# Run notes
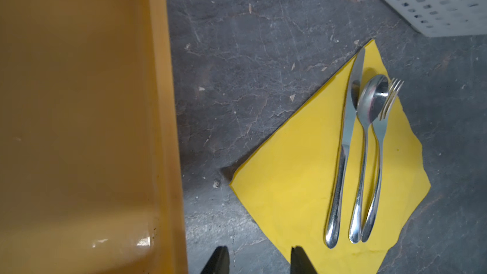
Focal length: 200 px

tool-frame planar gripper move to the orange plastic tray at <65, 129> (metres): left 0.112, then up 0.045
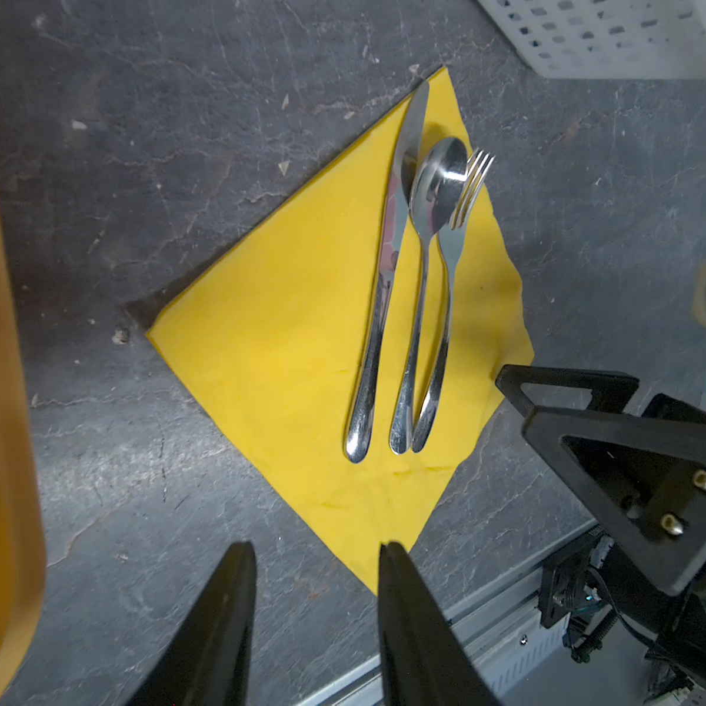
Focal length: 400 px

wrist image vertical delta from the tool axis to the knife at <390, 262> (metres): up 0.029
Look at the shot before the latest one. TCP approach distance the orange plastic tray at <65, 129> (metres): 0.047
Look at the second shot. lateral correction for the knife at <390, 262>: right
